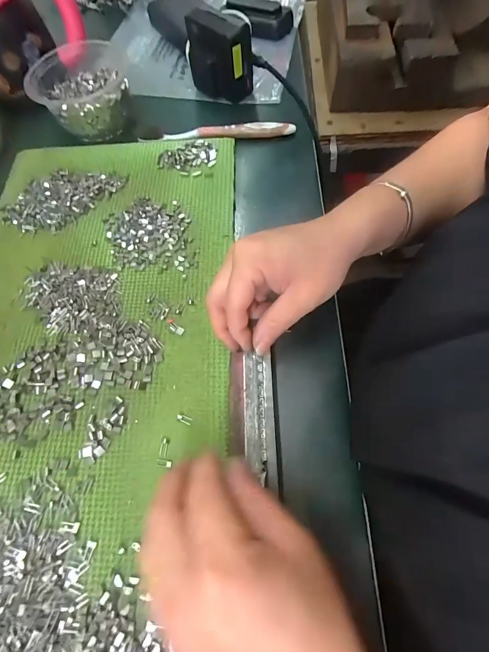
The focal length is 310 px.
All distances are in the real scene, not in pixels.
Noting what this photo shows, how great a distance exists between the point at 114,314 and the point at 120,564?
18.6cm

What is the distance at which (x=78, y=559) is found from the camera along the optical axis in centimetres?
20.8

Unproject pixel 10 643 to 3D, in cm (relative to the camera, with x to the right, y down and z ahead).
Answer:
(-14.1, 19.2, 19.0)

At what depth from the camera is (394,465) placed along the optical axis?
15.3 cm

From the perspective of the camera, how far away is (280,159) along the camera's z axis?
370 mm

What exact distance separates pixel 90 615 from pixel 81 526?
0.050 meters

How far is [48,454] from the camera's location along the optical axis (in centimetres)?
23.8

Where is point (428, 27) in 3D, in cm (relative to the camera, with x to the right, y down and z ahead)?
(20.1, -32.6, 34.3)

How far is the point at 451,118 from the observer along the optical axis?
38.2 centimetres

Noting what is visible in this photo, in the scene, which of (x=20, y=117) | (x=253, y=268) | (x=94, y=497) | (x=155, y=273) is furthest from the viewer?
(x=20, y=117)

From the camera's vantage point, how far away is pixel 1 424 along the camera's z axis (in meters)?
0.249

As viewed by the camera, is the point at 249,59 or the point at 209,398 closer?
the point at 209,398

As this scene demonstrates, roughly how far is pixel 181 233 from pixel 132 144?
15.5 cm

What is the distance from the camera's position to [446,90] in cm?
36.6

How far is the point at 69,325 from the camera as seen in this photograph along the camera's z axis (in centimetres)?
27.7

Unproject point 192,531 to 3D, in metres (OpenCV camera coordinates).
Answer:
(-0.024, 0.093, 0.142)

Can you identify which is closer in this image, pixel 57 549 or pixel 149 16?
pixel 57 549

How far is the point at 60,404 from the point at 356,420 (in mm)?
223

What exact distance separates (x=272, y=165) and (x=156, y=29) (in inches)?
13.67

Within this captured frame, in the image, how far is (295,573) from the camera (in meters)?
0.137

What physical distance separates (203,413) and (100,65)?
43.8cm

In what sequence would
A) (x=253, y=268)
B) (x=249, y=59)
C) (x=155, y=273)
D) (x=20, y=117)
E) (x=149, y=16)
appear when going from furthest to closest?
(x=149, y=16) > (x=20, y=117) > (x=249, y=59) > (x=155, y=273) > (x=253, y=268)
